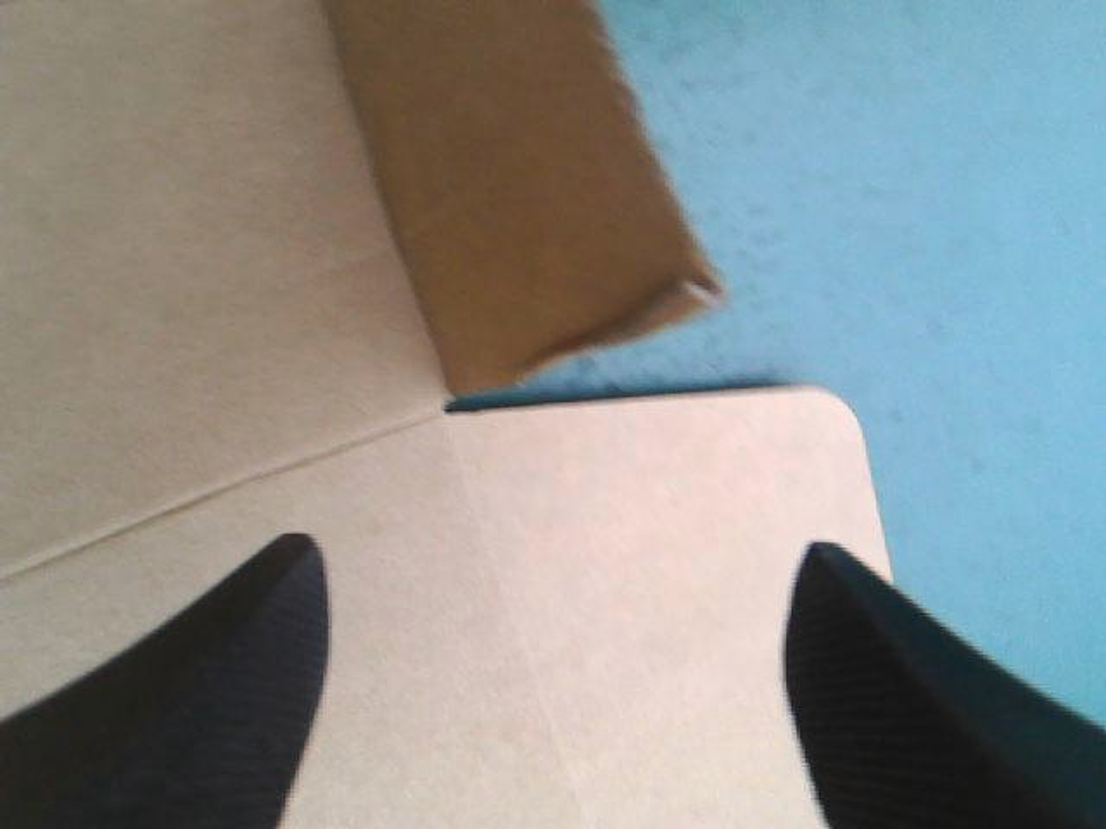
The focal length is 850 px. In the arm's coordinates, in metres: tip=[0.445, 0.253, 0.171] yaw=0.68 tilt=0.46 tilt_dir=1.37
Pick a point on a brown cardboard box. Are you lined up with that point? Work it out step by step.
Brown cardboard box: pixel (559, 579)
Going straight down, the gripper lands at: (437, 490)
Error right in the image ≈ 0.031 m
Error up in the image ≈ -0.024 m
Image right, in the arm's axes = (cos(yaw), sin(yaw)) = (cos(0.68), sin(0.68)) = (0.778, 0.629)
Image up, in the arm's axes = (-sin(yaw), cos(yaw)) = (-0.629, 0.778)
Move = error right * image right + error up * image up = 0.031 * (0.778, 0.629) + (-0.024) * (-0.629, 0.778) = (0.039, 0.001) m
New position = tip + move = (0.445, 0.253) + (0.039, 0.001) = (0.484, 0.254) m
Length of the move = sqrt(0.039^2 + 0.001^2) = 0.039 m
Lined up (within 0.02 m)? 0.039 >= 0.02, so no
